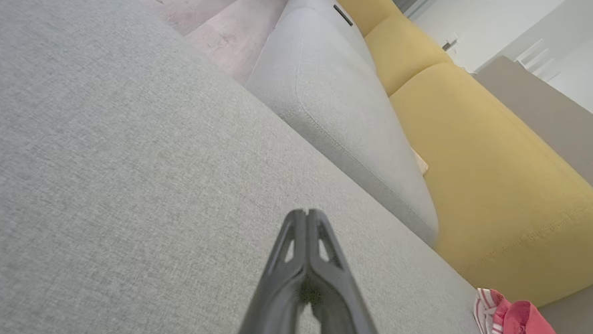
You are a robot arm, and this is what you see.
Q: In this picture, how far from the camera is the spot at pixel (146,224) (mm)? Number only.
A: 187
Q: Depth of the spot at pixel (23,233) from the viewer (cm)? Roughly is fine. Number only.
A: 14
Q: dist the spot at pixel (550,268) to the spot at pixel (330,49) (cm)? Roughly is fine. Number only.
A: 85
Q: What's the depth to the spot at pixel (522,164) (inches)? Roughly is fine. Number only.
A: 34
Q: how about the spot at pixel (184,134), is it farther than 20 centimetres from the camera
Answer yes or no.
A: yes
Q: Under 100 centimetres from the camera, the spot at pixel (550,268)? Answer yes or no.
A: yes
